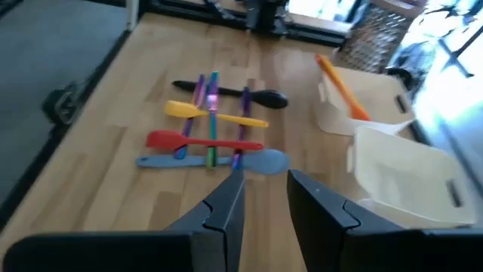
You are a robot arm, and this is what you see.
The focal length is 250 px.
Determine the axial distance between the fingertips and the yellow spatula at [182, 109]. Roughly is fine. Reply in plain English. Answer: The forward distance from the fingertips along the tool axis to the yellow spatula at [182, 109] is 37 cm.
Hey, is the red spatula at [163, 139] within 20 cm of your fingertips right now? Answer yes or no. Answer: no
With respect to the gripper, is the yellow spatula at [182, 109] located on the left or on the right? Reply in plain English. Answer: To center on the yellow spatula at [182, 109], the arm must translate left.
